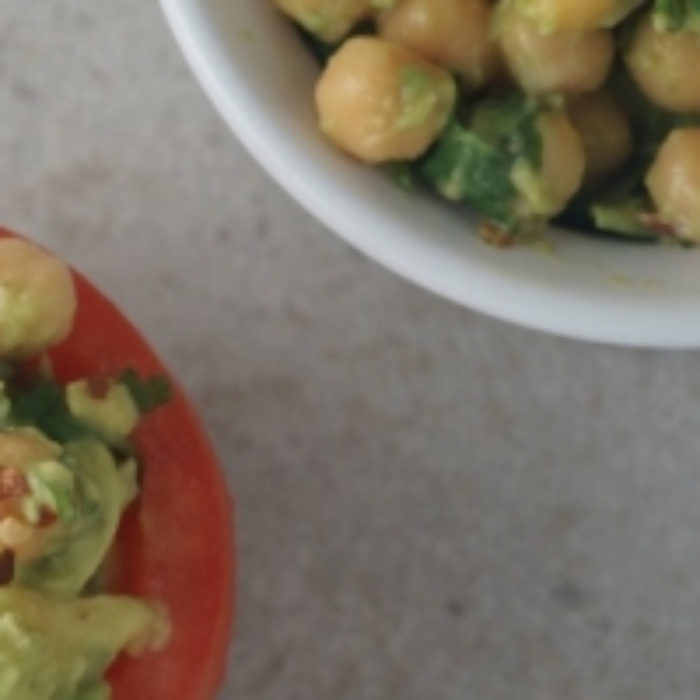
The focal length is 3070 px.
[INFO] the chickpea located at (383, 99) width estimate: 1.1 centimetres
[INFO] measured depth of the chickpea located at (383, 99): 27.3 centimetres
